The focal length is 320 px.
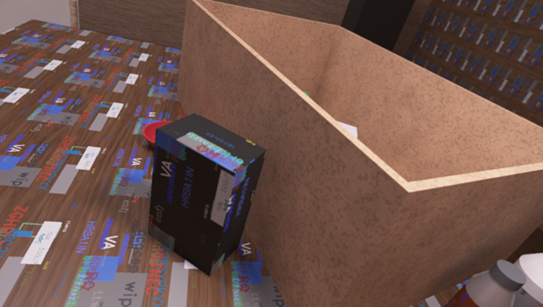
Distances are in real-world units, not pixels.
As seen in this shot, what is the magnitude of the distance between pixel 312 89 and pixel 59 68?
0.625 m

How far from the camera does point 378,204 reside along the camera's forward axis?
248 mm

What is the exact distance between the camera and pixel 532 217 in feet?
1.441

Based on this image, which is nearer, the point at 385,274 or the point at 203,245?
the point at 385,274

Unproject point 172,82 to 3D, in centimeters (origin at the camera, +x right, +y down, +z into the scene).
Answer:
(-25.1, -18.1, 81.5)

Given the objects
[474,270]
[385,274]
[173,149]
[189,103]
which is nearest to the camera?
[385,274]

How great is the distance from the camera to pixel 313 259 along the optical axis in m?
0.323

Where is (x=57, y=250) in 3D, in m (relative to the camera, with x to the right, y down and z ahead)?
(-0.238, 0.108, 0.358)

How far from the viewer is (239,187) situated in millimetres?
324

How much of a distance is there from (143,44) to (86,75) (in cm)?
31.7

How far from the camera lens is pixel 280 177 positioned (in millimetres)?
369

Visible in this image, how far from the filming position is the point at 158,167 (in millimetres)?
348

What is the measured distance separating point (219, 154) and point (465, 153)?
18.53 inches

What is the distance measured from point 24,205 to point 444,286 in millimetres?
560

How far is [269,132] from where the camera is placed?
0.387m

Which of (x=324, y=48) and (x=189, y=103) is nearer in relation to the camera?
(x=189, y=103)

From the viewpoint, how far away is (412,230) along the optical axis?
26.8cm
